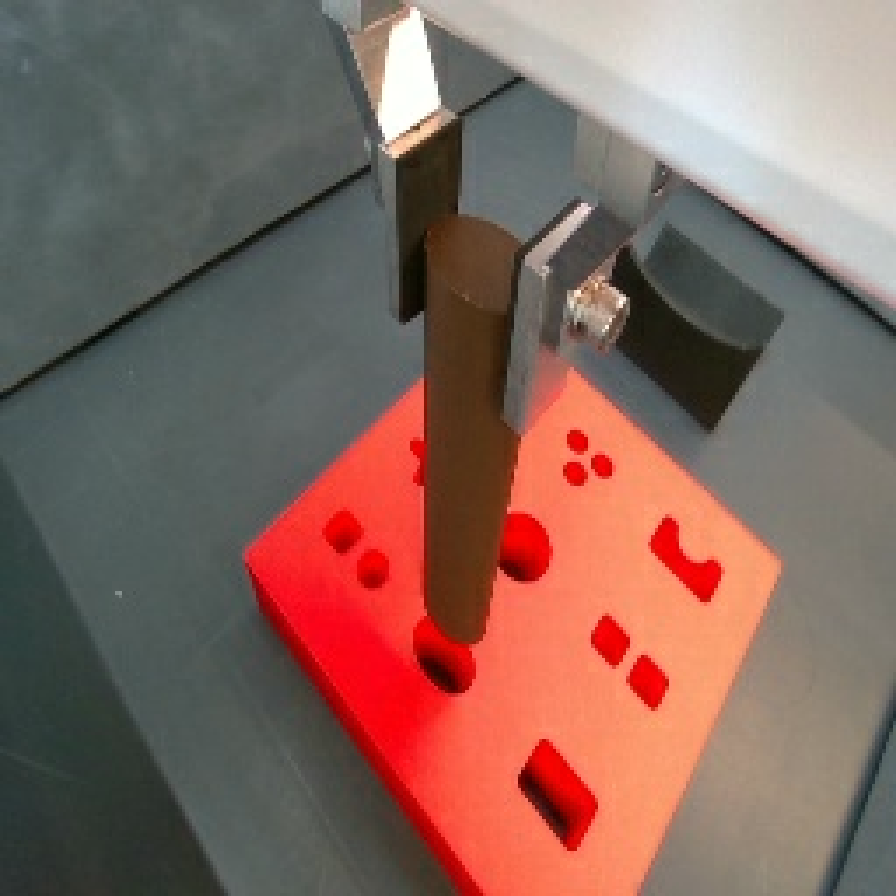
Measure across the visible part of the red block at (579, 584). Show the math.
Actual size: about 23.3 cm
Opposite edges: (385, 774), (691, 476)
Size in the image = sqrt((691 - 385)^2 + (774 - 476)^2) = 427 px
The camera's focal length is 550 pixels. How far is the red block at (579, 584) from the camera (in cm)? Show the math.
Distance = focal length * actual size / size in the image = 550 * 23.3 / 427 = 30.0 cm
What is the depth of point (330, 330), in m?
0.446
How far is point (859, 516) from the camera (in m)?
0.417
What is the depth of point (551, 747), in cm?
27.5
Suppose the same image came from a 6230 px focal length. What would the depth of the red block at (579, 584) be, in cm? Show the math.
Distance = focal length * actual size / size in the image = 6230 * 23.3 / 427 = 340.0 cm
